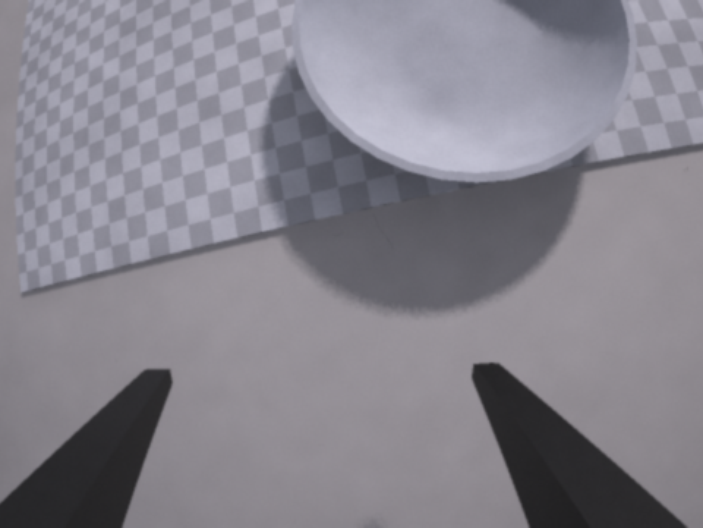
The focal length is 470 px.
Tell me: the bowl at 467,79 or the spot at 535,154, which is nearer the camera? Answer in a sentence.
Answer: The spot at 535,154 is nearer the lens.
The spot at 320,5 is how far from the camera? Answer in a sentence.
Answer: I'd say 16.5 cm.
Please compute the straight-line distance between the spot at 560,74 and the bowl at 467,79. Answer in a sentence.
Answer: My estimate is 3.7 cm.
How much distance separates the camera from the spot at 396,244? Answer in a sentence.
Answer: That's 18.0 cm.
